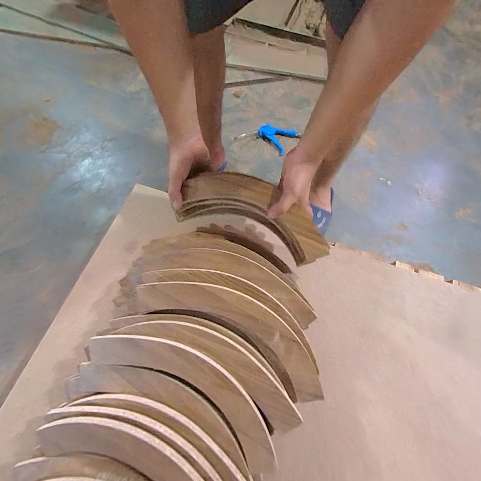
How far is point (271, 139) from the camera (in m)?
0.979
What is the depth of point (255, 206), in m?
0.504
